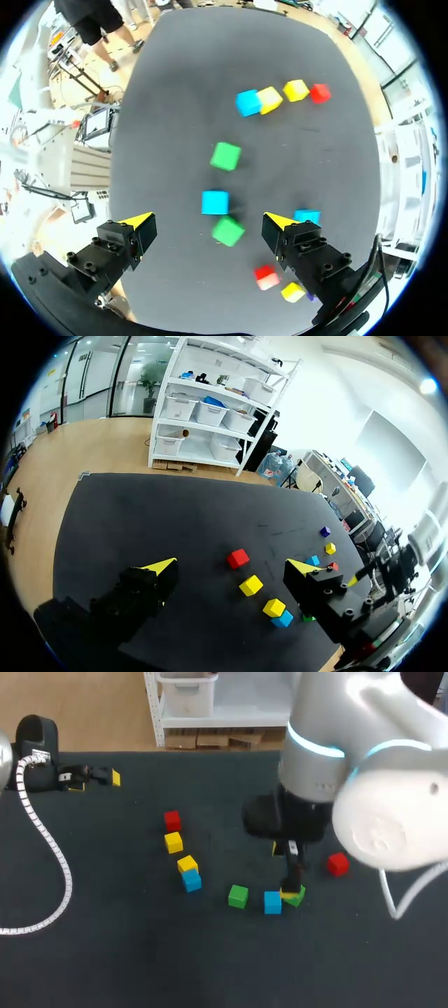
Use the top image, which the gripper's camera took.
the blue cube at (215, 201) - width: 3.4 cm.
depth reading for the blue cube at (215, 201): 18.2 cm.
